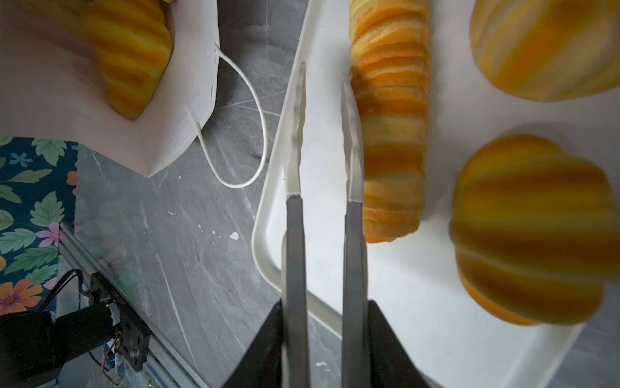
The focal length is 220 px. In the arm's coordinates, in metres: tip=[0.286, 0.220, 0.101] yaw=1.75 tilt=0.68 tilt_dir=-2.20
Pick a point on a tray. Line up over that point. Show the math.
Tray: pixel (402, 268)
Spot straight below the gripper: (321, 311)
Gap right in the picture ≈ 0.019 m
Gap up in the picture ≈ -0.006 m, after correcting for the viewing angle (in raw pixels, the point is above the landing spot)
Picture right, in the arm's axes = (cos(yaw), sin(yaw)) = (cos(1.75), sin(1.75)) = (-0.178, 0.984)
Picture up, in the arm's axes = (-sin(yaw), cos(yaw)) = (-0.984, -0.178)
Move = gap right × picture right + gap up × picture up = 0.019 × (-0.178, 0.984) + (-0.006) × (-0.984, -0.178) = (0.003, 0.020) m
New position = tip + move = (0.286, 0.220) + (0.003, 0.020) = (0.289, 0.240) m
Length of the move = √(0.003² + 0.020²) = 0.02022 m
Lined up to begin with (within 0.02 m)? 0.02022 ≥ 0.02, so no
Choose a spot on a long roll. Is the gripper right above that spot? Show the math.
Long roll: pixel (391, 134)
Spot straight below the gripper: (321, 311)
Gap right in the picture ≈ 0.020 m
Gap up in the picture ≈ 0.079 m
Picture right, in the arm's axes = (cos(yaw), sin(yaw)) = (cos(1.75), sin(1.75)) = (-0.178, 0.984)
Picture up, in the arm's axes = (-sin(yaw), cos(yaw)) = (-0.984, -0.178)
Move = gap right × picture right + gap up × picture up = 0.020 × (-0.178, 0.984) + 0.079 × (-0.984, -0.178) = (-0.081, 0.006) m
New position = tip + move = (0.286, 0.220) + (-0.081, 0.006) = (0.205, 0.226) m
Length of the move = √((-0.081)² + 0.006²) = 0.081 m
Lined up (within 0.02 m)? 0.081 ≥ 0.02, so no
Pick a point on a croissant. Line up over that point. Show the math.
Croissant: pixel (129, 57)
Spot straight below the gripper: (321, 311)
Gap right in the picture ≈ -0.236 m
Gap up in the picture ≈ 0.178 m
Picture right, in the arm's axes = (cos(yaw), sin(yaw)) = (cos(1.75), sin(1.75)) = (-0.178, 0.984)
Picture up, in the arm's axes = (-sin(yaw), cos(yaw)) = (-0.984, -0.178)
Move = gap right × picture right + gap up × picture up = -0.236 × (-0.178, 0.984) + 0.178 × (-0.984, -0.178) = (-0.133, -0.264) m
New position = tip + move = (0.286, 0.220) + (-0.133, -0.264) = (0.153, -0.044) m
Length of the move = √((-0.133)² + (-0.264)²) = 0.296 m
Lined up to begin with (within 0.02 m)? 0.296 ≥ 0.02, so no
